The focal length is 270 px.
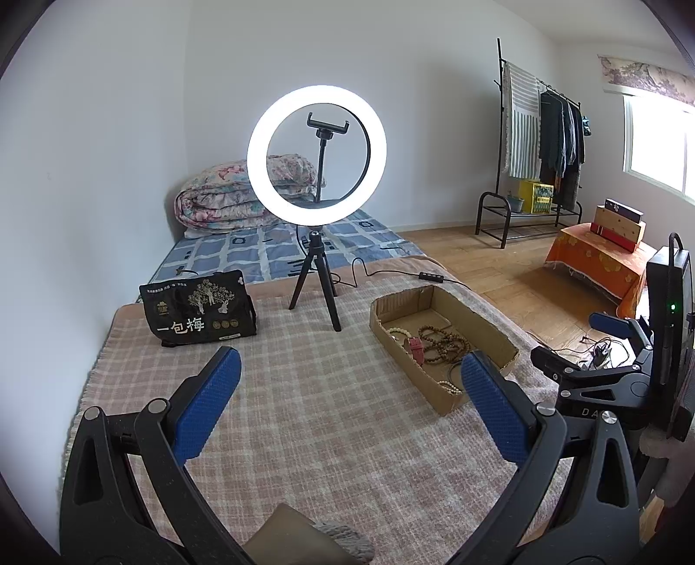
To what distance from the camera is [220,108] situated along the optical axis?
1280mm

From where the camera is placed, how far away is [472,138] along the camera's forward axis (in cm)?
188.7

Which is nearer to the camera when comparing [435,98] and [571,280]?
[571,280]

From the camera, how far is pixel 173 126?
1.053m

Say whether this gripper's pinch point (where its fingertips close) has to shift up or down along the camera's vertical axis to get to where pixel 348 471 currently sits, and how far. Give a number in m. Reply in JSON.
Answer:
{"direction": "down", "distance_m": 0.220}

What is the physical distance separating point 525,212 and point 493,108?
3.234ft

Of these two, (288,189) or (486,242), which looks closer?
(288,189)

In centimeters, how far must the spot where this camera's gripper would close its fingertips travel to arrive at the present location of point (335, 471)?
26.7

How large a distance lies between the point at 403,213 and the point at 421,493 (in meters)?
1.978

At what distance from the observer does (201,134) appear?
131.3 centimetres

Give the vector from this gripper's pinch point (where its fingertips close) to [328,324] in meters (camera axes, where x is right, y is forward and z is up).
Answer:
(-0.043, 0.434, -0.072)

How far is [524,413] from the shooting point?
0.065 metres

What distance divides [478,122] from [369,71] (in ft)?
3.410

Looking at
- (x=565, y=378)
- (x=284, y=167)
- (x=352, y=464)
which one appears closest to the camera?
(x=565, y=378)

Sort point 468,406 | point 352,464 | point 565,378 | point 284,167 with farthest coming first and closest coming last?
point 284,167
point 468,406
point 352,464
point 565,378

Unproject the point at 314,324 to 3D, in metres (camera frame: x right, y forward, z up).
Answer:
(-0.073, 0.565, -0.106)

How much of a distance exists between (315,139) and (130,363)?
161.4 centimetres

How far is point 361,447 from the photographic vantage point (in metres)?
0.313

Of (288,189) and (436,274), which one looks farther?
(288,189)

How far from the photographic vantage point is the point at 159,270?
0.866 meters

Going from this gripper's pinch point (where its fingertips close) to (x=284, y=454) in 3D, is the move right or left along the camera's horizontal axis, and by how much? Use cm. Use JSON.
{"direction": "left", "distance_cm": 8.7}

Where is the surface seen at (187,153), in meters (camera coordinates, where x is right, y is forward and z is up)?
(-1.009, 1.336, 0.760)

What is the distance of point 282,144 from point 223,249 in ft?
2.977

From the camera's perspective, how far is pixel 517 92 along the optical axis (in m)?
1.394

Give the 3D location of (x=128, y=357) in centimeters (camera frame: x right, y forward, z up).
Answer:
(-48.8, 42.4, -18.4)

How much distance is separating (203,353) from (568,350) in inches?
50.93

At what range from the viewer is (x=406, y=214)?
204.8 cm
